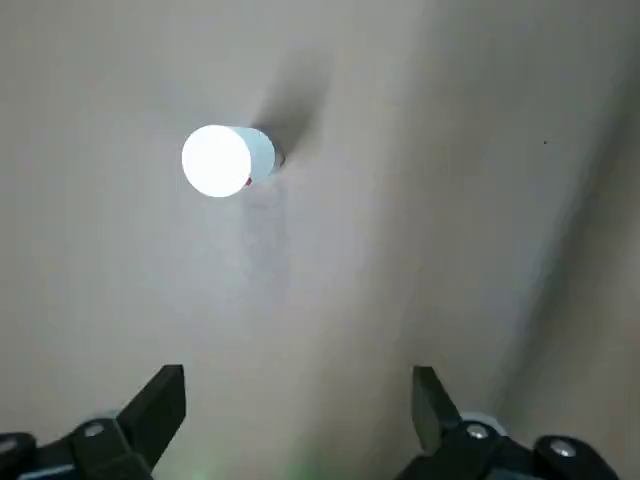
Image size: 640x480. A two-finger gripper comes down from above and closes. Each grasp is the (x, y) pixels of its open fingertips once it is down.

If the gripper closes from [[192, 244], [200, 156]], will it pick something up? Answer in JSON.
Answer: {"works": false, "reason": "finger_hits_object"}

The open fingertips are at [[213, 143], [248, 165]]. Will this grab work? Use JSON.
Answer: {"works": false, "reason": "too_narrow"}

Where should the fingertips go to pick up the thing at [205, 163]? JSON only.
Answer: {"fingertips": [[215, 114], [237, 202]]}

